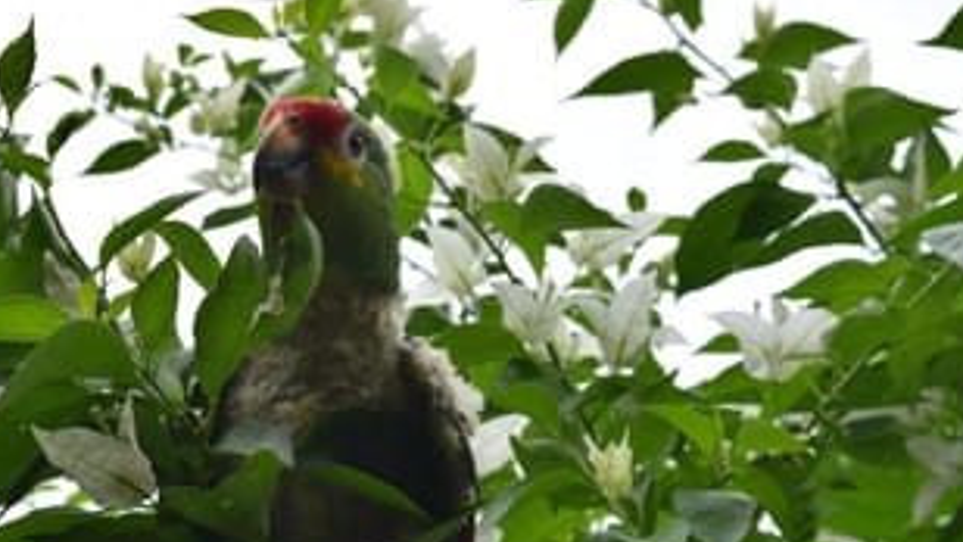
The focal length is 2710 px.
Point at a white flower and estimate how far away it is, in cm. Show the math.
Position in the image: (777, 337)
Edges: (721, 325), (827, 337)
Size in pixels = sqrt((827 - 721)^2 + (337 - 325)^2) = 107 px
Physical size: about 4.6 cm
Depth = focal length * physical size / size in pixels = 2710 * 4.6 / 107 = 116.5 cm
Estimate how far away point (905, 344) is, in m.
1.150
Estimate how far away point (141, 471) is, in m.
0.933
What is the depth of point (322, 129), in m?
1.053
